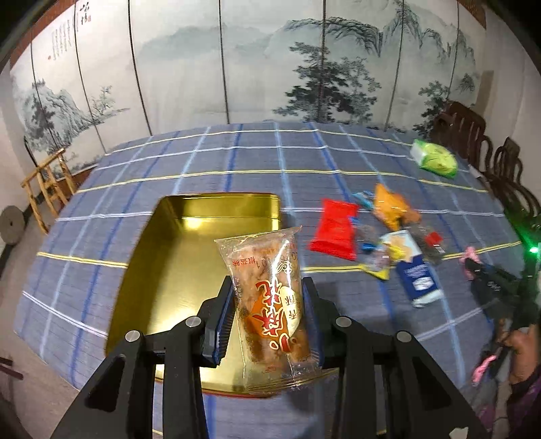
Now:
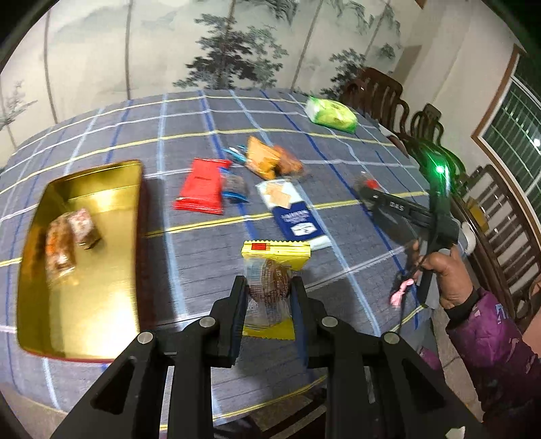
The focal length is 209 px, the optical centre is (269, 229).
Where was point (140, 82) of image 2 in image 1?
[237, 105]
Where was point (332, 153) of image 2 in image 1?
[439, 202]
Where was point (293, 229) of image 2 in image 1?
[414, 283]
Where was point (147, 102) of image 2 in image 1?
[257, 128]
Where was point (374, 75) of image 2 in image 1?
[460, 110]
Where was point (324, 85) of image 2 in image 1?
[416, 121]
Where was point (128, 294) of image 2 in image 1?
hidden
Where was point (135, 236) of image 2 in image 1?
hidden
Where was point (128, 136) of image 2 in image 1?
[245, 162]
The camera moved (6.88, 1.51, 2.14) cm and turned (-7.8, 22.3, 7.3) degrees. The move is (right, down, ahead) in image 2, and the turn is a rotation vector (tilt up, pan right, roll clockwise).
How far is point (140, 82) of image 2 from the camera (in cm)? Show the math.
Same point in image 1: (237, 105)
Lens distortion: too large to triangulate
Depth by eye: about 70.4 cm
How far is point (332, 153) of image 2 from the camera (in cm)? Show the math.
Same point in image 1: (439, 202)
Lens distortion: too large to triangulate
Depth by eye: about 42.5 cm
